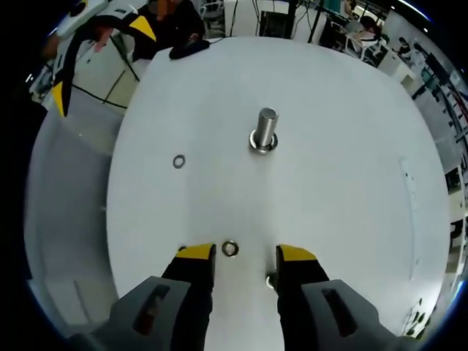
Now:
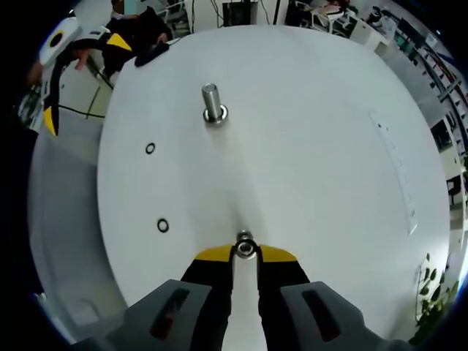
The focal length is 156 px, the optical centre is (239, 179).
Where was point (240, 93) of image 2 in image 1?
[286, 118]
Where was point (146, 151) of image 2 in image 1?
[173, 164]
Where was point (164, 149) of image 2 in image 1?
[194, 165]
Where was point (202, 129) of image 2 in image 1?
[244, 153]
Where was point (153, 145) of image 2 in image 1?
[182, 158]
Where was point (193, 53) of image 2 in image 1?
[234, 59]
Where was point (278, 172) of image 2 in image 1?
[316, 214]
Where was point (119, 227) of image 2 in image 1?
[130, 241]
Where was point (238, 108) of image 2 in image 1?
[284, 135]
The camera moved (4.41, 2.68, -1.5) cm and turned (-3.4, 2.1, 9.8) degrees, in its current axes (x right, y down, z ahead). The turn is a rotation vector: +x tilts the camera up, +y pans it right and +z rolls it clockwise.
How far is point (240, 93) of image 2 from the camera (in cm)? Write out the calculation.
Same point in image 1: (286, 118)
Lens distortion: too large to triangulate
Depth ≈ 22.9 cm
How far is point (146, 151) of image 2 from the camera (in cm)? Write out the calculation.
Same point in image 1: (173, 164)
Lens distortion: too large to triangulate
Depth ≈ 20.6 cm
